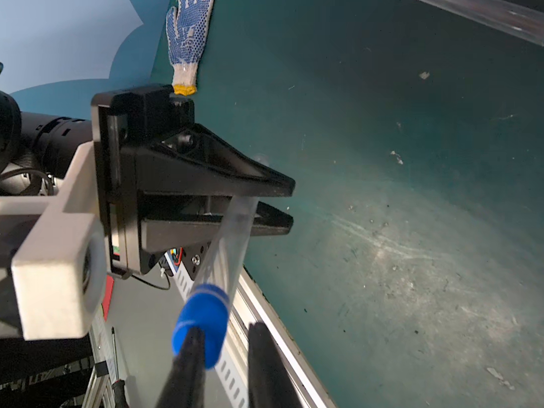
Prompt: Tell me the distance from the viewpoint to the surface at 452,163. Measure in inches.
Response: 10.0

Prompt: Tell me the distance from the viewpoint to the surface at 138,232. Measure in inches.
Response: 6.7

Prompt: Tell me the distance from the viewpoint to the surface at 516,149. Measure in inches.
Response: 9.0

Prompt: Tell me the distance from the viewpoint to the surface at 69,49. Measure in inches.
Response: 21.4

